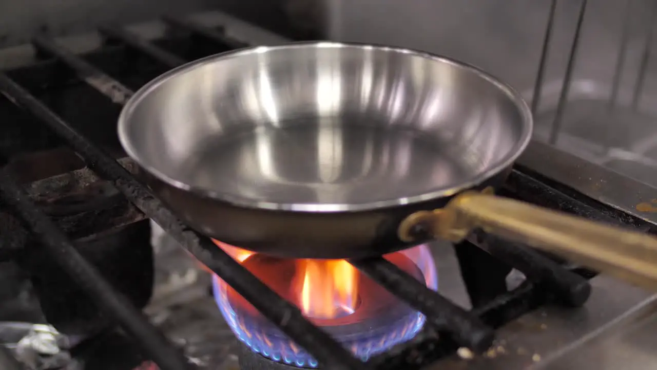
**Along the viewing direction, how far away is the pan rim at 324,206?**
Approximately 559 millimeters

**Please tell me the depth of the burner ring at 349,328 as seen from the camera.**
Approximately 673 millimeters

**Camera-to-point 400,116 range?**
Approximately 814 millimeters

